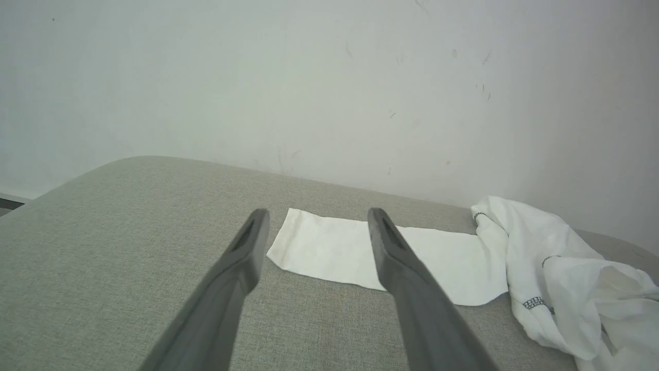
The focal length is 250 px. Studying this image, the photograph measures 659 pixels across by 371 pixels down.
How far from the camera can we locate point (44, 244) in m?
0.243

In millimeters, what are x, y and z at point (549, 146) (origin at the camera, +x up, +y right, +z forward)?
(73, 485, 533)

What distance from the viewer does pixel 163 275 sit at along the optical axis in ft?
0.757

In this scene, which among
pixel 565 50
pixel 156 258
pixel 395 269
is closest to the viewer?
pixel 395 269

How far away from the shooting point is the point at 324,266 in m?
0.262

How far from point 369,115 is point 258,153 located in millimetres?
270

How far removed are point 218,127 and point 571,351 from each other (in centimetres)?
64.5

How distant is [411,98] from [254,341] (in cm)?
48.9

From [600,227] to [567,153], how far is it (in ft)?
0.865

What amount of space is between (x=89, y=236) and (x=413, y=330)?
0.340 meters

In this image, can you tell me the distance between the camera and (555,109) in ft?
1.630

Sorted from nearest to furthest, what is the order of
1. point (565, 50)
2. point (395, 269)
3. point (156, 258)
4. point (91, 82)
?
point (395, 269), point (156, 258), point (565, 50), point (91, 82)

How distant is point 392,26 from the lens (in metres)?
0.456

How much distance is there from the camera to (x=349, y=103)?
0.528 meters

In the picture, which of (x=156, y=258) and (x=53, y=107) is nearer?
(x=156, y=258)

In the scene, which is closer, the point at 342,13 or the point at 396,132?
the point at 342,13

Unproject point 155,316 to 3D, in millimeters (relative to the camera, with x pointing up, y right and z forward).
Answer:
(-110, -138, 199)

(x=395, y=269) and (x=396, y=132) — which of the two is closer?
(x=395, y=269)

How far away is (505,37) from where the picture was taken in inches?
17.65

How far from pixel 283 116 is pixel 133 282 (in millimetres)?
411

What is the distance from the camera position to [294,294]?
231 mm

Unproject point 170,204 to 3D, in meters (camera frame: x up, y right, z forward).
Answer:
(-0.032, -0.204, 0.328)

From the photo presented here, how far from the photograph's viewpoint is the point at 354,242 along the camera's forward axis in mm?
303
